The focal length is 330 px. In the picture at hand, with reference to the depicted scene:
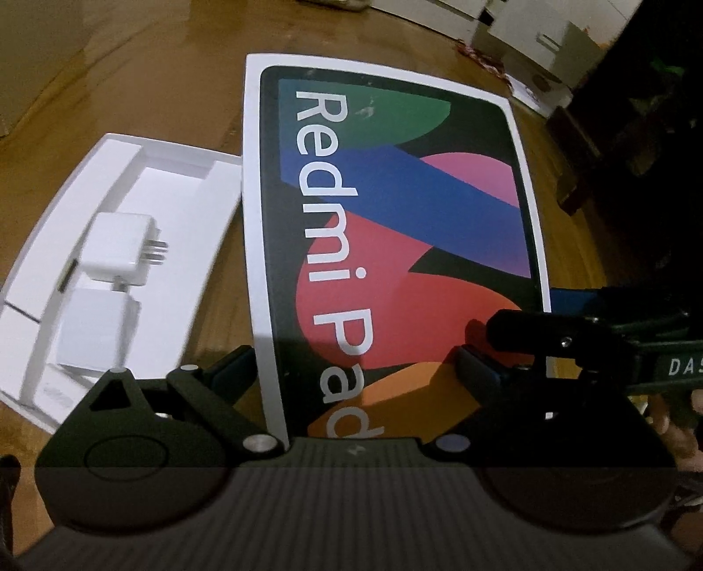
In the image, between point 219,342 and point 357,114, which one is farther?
point 219,342

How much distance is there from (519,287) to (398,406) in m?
0.087

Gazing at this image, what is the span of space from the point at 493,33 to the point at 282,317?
3.628 ft

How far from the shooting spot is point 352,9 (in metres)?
0.776

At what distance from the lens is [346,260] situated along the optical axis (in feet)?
0.435

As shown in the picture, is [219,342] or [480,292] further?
[219,342]

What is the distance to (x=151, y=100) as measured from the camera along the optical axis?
0.327 metres

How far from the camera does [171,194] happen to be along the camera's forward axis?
264mm

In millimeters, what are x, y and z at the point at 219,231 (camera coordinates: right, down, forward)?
(-102, -34, 230)

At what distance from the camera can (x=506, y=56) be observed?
0.990 metres

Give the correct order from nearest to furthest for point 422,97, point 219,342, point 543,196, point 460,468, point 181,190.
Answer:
1. point 460,468
2. point 422,97
3. point 219,342
4. point 181,190
5. point 543,196

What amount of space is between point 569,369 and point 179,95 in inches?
23.92

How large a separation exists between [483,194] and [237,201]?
0.184m

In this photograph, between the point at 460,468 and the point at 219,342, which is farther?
the point at 219,342

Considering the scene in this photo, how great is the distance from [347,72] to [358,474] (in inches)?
6.17

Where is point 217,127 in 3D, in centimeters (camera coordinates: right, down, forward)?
(-16.1, -17.4, 33.4)

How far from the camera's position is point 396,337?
0.135 metres

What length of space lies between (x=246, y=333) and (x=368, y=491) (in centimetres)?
20.2

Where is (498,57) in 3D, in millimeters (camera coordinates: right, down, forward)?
(562, -862, 1001)

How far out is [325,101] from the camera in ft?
0.423

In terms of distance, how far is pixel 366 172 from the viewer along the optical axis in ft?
0.452

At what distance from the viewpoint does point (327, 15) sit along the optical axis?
2.285 ft

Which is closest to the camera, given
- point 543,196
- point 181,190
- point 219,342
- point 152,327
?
point 152,327
